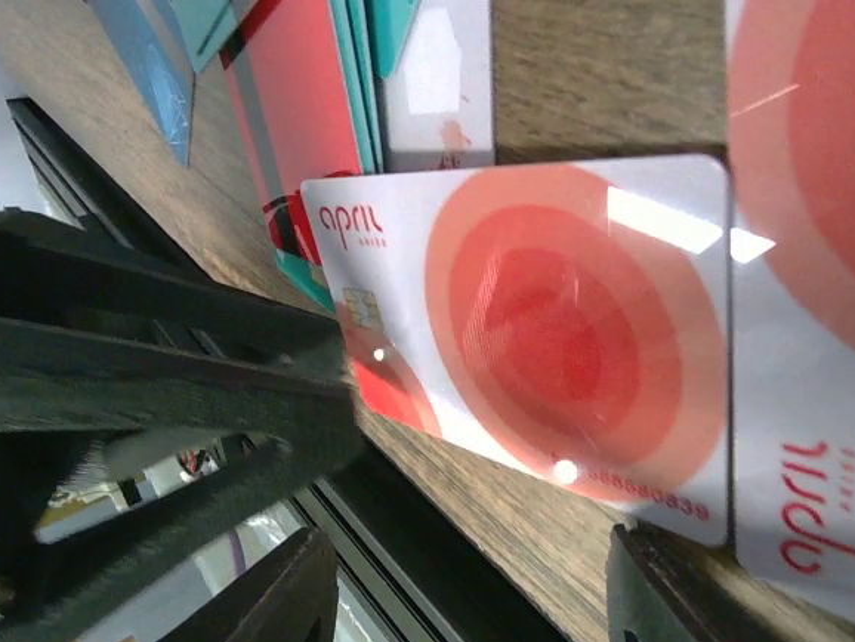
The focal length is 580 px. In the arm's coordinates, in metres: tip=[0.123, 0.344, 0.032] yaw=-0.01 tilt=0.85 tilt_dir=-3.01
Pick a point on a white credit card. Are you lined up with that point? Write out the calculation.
White credit card: at (438, 92)
Spot straight below the gripper: (556, 502)
Error right in the image ≈ -0.028 m
Error up in the image ≈ 0.068 m
Image right, in the arm's axes = (cos(yaw), sin(yaw)) = (cos(-0.01), sin(-0.01)) = (1.000, -0.010)
Image up, in the arm's axes = (-sin(yaw), cos(yaw)) = (0.010, 1.000)
Move = error right × image right + error up × image up = -0.028 × (1.000, -0.010) + 0.068 × (0.010, 1.000) = (-0.027, 0.068) m
Target = tip + move = (0.123, 0.344) + (-0.027, 0.068) = (0.096, 0.412) m
Length of the move = √((-0.027)² + 0.068²) = 0.073 m
Lined up (within 0.02 m)? 0.073 ≥ 0.02, so no
